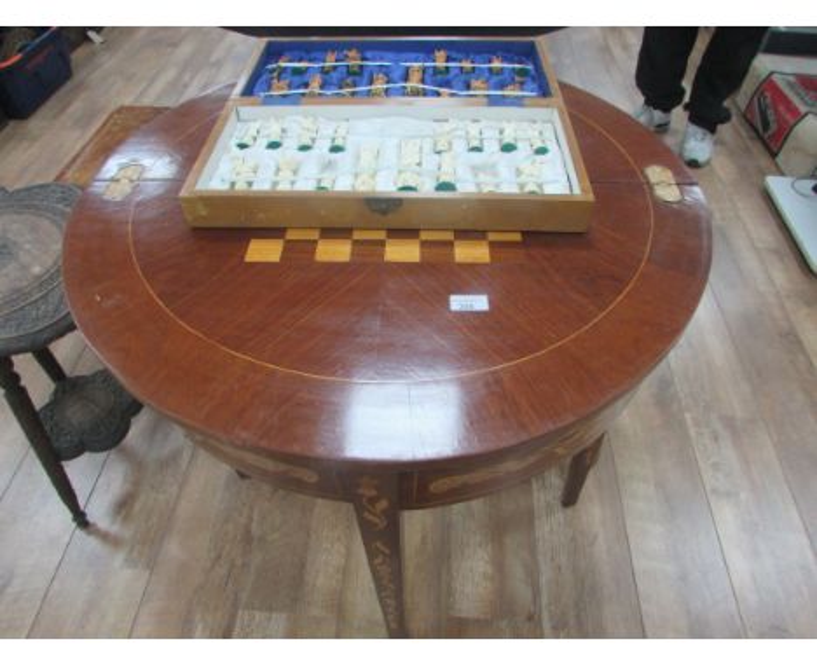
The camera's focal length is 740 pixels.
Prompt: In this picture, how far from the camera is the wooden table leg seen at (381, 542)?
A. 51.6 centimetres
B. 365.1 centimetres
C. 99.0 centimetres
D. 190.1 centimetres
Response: C

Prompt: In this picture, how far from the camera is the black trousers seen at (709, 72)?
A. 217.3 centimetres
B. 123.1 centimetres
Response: A

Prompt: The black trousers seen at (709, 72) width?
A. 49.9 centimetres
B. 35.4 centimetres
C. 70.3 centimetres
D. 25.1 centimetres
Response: B

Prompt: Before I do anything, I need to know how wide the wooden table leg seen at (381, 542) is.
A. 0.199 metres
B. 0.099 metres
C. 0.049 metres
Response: C

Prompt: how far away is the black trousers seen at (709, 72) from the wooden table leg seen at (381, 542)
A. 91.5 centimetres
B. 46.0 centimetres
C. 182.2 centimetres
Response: C

